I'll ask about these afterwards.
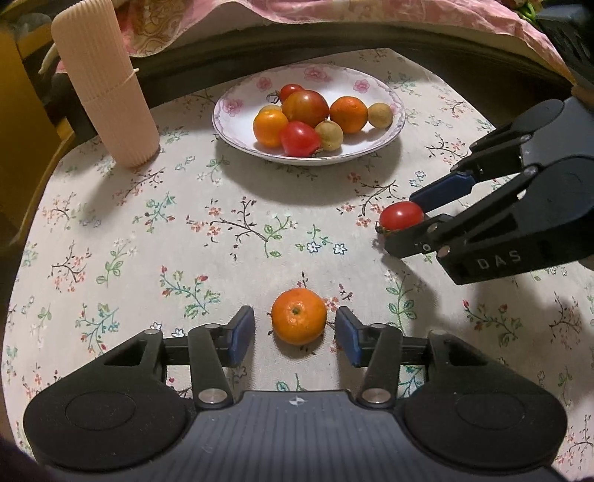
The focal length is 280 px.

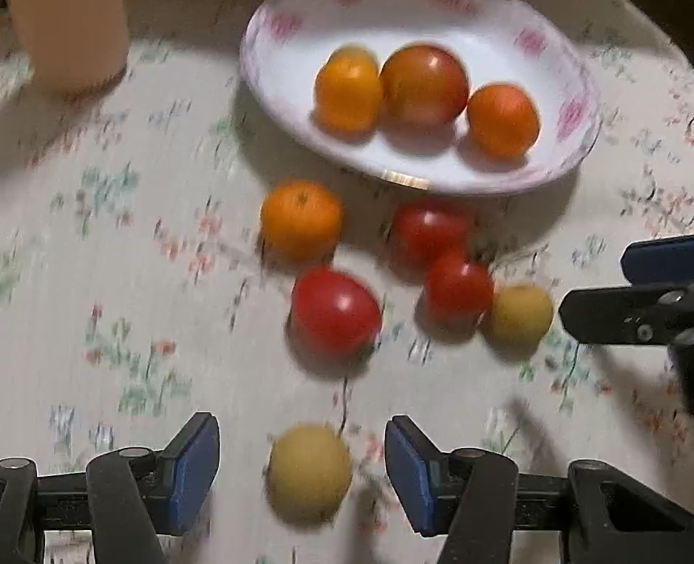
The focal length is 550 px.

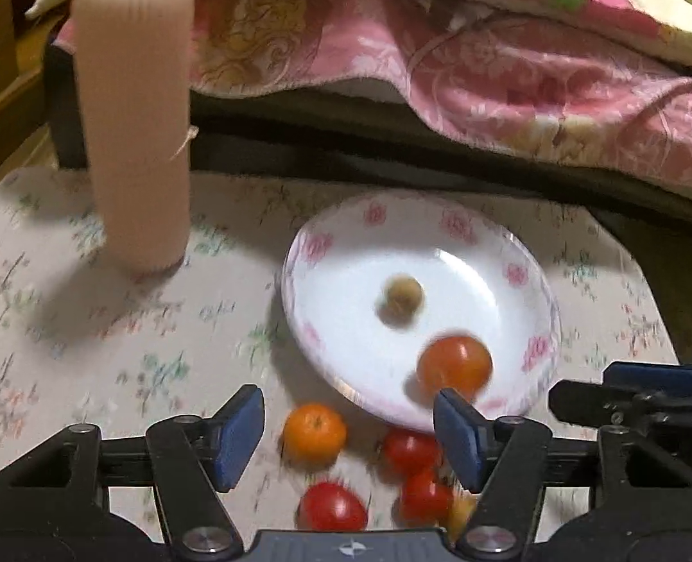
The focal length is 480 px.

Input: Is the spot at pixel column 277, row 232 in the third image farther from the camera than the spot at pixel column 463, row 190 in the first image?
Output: yes
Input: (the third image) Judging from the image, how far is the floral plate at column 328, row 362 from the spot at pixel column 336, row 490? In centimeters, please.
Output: 7 cm
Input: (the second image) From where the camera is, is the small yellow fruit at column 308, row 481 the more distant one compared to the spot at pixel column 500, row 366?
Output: no
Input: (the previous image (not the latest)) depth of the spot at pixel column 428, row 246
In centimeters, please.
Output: 22 cm
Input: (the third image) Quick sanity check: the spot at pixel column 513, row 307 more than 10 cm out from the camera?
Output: yes
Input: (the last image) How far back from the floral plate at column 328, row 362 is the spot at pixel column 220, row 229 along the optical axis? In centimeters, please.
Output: 8 cm
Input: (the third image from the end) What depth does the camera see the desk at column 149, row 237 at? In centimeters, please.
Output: 20 cm
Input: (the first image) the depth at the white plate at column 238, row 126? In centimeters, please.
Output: 25 cm
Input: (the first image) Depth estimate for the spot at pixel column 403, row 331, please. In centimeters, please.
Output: 16 cm
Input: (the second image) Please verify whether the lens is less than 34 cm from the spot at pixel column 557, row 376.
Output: yes
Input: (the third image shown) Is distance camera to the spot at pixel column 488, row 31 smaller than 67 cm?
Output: yes
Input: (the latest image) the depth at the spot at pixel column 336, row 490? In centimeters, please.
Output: 22 cm
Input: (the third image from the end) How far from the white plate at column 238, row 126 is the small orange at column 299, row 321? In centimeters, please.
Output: 20 cm
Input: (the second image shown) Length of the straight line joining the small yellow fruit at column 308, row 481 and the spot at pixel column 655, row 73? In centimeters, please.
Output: 36 cm
